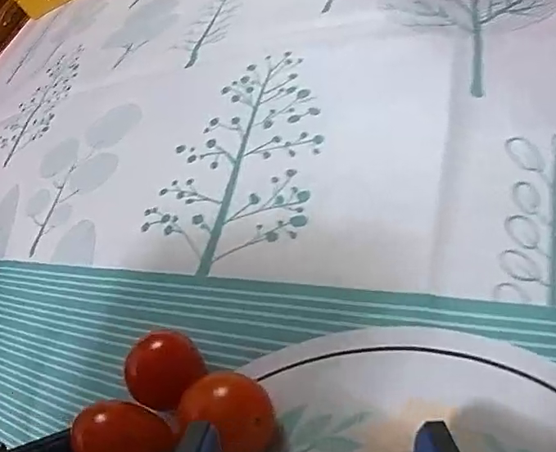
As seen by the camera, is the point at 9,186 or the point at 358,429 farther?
the point at 9,186

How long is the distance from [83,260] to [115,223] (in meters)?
0.024

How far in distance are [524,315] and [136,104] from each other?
0.793ft

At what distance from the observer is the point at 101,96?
0.316 m

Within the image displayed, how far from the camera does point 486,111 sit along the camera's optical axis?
0.582 ft

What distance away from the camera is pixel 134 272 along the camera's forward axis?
0.688 feet

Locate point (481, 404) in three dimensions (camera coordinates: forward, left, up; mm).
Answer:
(124, -57, -49)

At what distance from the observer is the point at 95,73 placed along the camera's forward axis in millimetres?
343

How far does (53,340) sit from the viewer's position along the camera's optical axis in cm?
21.2

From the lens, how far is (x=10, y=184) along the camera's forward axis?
0.316 meters

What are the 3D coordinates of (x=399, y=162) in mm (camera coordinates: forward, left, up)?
(181, -44, 24)

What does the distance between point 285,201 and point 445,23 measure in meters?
0.117

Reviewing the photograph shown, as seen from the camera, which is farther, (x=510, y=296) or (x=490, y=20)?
(x=490, y=20)

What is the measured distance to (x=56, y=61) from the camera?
15.89 inches

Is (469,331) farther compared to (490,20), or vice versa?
(490,20)

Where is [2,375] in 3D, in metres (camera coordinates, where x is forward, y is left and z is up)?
(0.218, 0.141, -0.070)

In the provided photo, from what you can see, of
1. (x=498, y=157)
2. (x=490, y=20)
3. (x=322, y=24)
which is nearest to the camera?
(x=498, y=157)

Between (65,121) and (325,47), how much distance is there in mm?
189

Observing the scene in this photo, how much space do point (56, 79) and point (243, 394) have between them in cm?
34.4

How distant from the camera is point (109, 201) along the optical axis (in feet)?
0.808

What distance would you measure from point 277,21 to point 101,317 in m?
0.184

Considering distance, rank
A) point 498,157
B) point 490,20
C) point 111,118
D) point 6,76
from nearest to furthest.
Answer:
1. point 498,157
2. point 490,20
3. point 111,118
4. point 6,76

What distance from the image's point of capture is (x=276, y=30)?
266 millimetres
